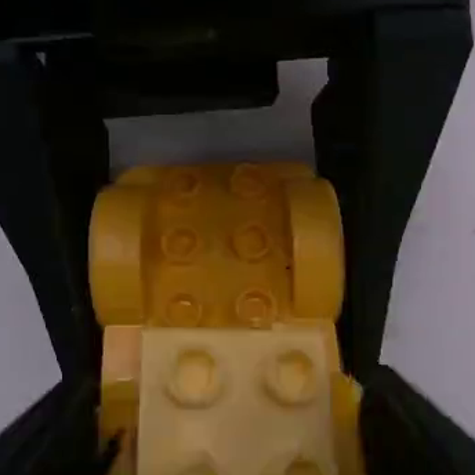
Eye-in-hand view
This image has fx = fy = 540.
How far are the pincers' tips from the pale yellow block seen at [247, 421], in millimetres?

The fingertips are 8 mm from the pale yellow block seen at [247, 421].

